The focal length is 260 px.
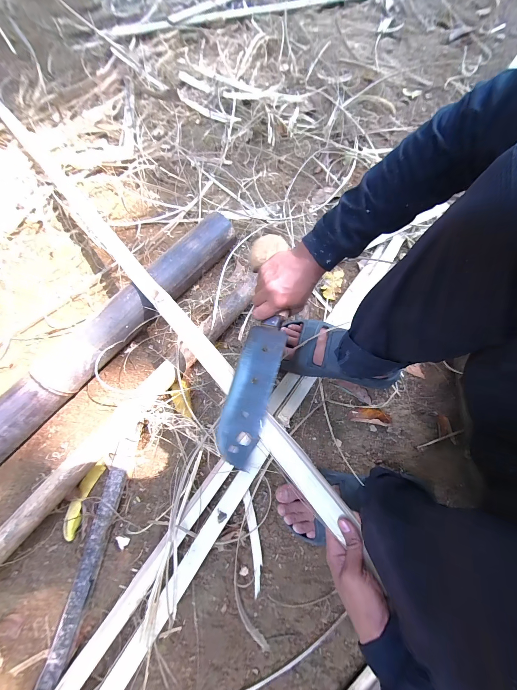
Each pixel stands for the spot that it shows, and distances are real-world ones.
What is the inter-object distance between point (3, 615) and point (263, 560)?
452 mm

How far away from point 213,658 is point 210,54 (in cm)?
155.4

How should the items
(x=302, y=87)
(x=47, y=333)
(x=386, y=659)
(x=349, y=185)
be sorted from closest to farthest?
1. (x=386, y=659)
2. (x=47, y=333)
3. (x=349, y=185)
4. (x=302, y=87)

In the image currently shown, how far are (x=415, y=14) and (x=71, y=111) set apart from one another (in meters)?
1.338

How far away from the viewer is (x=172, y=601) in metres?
0.409

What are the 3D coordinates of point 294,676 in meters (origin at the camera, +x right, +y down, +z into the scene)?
(0.057, 0.533, 0.419)

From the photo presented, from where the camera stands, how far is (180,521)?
0.461 meters

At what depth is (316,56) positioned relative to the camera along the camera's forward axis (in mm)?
873

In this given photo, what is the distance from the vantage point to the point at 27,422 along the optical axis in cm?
46.5

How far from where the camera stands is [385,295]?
0.910 ft

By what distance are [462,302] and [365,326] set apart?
131 millimetres

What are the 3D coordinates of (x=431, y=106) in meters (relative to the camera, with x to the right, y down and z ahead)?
(0.558, -0.769, 0.840)

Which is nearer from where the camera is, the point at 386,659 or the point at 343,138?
the point at 386,659

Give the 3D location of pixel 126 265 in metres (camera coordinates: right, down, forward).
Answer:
(-0.265, -0.159, 0.523)

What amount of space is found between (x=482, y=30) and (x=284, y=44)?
30.13 inches

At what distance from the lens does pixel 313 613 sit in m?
0.438

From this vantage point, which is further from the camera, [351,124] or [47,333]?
[351,124]

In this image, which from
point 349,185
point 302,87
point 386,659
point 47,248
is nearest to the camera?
point 386,659

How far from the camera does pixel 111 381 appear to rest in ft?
1.823

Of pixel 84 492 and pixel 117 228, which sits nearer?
pixel 84 492

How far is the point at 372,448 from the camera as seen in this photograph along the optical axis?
0.518 m

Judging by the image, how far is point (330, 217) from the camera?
1.167ft

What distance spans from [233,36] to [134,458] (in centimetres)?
132.0
